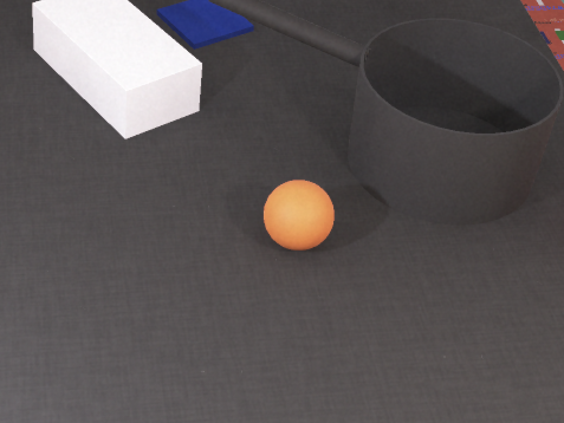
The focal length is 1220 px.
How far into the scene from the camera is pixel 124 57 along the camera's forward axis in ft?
4.188

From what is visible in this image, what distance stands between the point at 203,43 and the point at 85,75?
17.7 cm

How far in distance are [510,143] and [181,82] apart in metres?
0.346

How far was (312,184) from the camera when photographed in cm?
115.0

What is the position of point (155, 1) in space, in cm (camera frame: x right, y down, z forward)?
(-15.4, -25.6, 148.2)

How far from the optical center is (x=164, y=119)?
51.05 inches

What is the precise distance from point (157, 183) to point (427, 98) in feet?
1.075

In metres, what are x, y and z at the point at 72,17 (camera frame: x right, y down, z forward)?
(-0.229, -0.213, 1.324)

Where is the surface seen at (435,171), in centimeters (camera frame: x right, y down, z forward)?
(14.7, -3.8, 118.3)

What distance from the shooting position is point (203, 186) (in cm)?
123.2

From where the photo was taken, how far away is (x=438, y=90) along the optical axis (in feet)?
4.435

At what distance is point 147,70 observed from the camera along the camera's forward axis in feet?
4.143

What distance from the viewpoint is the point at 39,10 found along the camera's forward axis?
1.330 metres

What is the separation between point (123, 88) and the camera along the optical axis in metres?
1.237

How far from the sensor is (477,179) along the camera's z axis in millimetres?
1186
